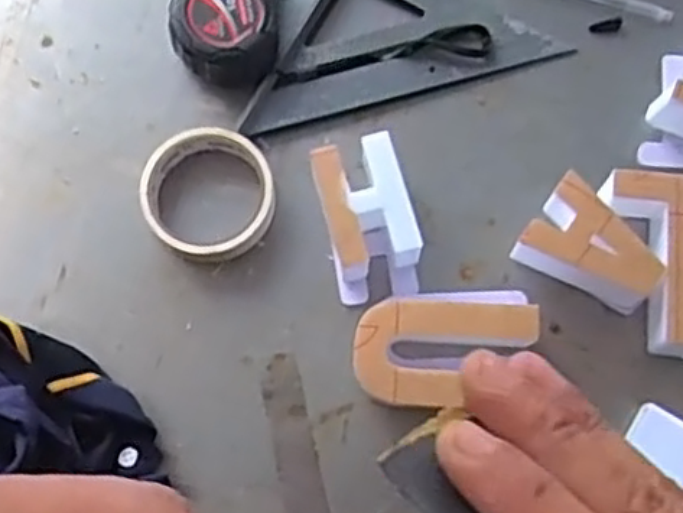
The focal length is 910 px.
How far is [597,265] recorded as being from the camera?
588 millimetres

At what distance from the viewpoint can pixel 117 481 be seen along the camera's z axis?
153 mm

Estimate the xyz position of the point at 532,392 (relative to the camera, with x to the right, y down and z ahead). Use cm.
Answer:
(4.4, 3.1, 21.4)

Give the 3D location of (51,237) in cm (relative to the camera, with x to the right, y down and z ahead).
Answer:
(-20.6, -1.3, 63.7)

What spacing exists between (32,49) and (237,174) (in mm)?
188

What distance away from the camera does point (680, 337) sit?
1.877 feet

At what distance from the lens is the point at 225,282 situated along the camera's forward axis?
628mm

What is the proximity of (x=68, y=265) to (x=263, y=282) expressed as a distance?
0.453 feet

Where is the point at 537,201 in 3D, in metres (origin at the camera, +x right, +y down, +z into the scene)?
(0.136, -0.038, 0.638)

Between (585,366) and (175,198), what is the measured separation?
0.302 metres

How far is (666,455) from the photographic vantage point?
22.65 inches

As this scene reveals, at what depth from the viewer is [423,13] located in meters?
0.673

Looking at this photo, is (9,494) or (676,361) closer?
(9,494)

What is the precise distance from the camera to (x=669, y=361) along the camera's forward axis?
614 millimetres

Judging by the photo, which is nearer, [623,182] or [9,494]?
[9,494]

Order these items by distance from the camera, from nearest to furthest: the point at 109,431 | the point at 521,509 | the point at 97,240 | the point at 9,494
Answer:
the point at 9,494
the point at 521,509
the point at 109,431
the point at 97,240

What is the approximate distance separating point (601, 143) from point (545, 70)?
0.068 meters

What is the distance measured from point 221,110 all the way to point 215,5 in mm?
75

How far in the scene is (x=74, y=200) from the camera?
646 millimetres

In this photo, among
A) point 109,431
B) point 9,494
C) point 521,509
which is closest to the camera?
point 9,494

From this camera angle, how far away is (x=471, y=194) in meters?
0.642

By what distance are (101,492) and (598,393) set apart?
1.642ft
